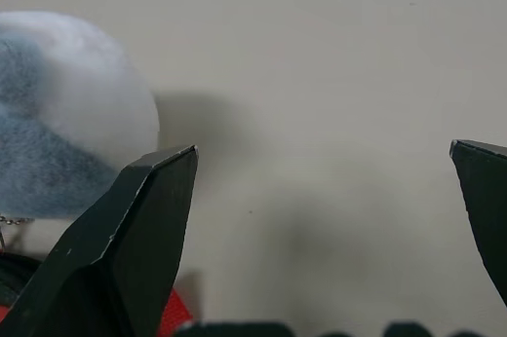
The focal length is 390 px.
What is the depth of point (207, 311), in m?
0.125
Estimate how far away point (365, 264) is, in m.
0.125
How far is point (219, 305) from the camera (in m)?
0.125
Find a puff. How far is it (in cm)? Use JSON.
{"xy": [52, 127], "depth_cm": 11.0}
